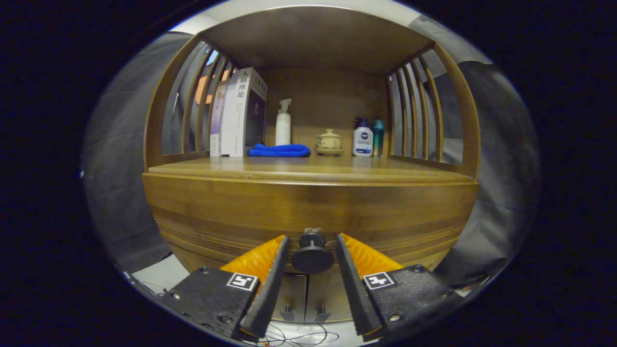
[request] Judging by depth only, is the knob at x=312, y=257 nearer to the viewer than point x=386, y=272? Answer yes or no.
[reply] No.
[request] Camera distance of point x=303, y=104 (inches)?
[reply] About 18.3 inches.
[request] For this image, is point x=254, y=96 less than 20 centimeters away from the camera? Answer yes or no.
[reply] No.
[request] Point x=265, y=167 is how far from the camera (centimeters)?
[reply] About 17.6 centimeters.
